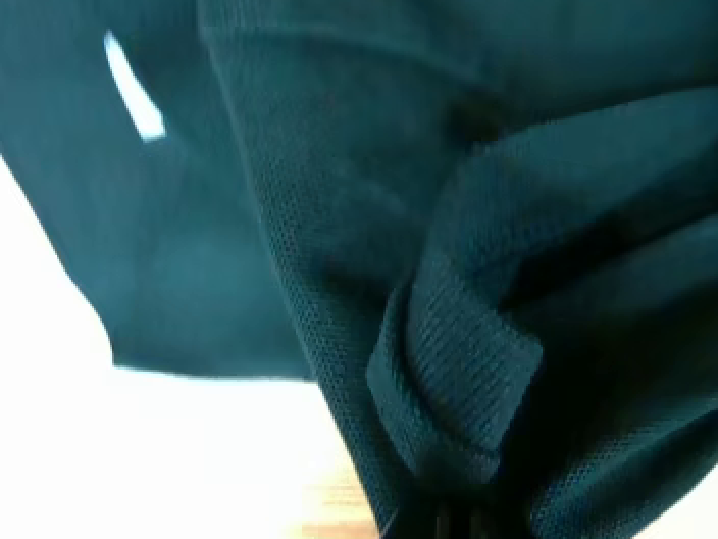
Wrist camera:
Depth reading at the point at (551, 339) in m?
Around 0.211 meters.

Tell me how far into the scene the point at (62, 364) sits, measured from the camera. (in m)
That's 0.245 meters.

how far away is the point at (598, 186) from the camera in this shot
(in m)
0.190 meters.

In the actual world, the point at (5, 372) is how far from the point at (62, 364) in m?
Somewhere around 0.020 meters.

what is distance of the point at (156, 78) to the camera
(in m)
That's 0.188 meters.

